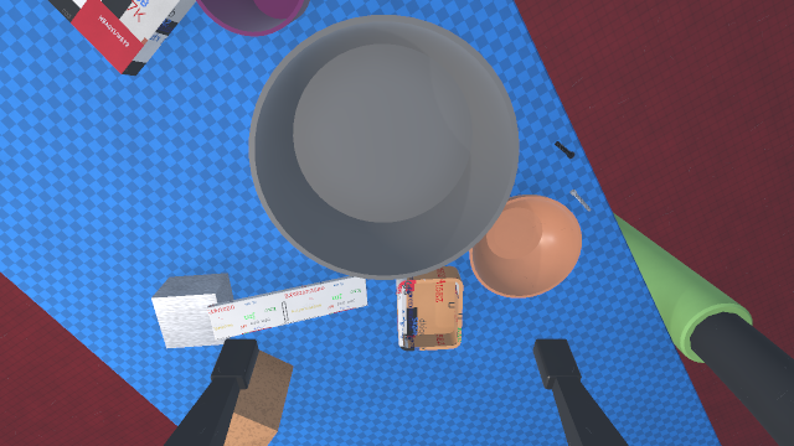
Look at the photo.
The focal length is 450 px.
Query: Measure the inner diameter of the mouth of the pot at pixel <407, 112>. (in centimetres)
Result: 21.4
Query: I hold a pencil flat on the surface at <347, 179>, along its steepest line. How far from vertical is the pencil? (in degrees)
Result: 90
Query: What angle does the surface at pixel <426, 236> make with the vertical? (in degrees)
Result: 13
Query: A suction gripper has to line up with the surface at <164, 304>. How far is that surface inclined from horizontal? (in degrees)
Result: 2
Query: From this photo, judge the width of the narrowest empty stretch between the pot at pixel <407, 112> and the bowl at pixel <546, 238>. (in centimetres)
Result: 1.5
